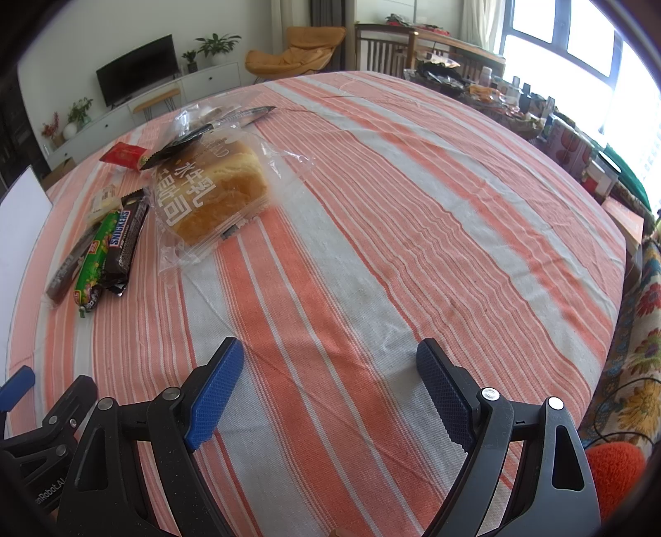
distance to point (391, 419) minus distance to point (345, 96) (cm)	-25.2
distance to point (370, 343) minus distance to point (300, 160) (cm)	-9.9
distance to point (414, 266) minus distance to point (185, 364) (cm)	3.4
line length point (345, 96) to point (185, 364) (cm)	43.0
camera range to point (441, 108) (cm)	34.3
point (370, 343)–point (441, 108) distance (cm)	42.9
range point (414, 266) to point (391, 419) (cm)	8.9
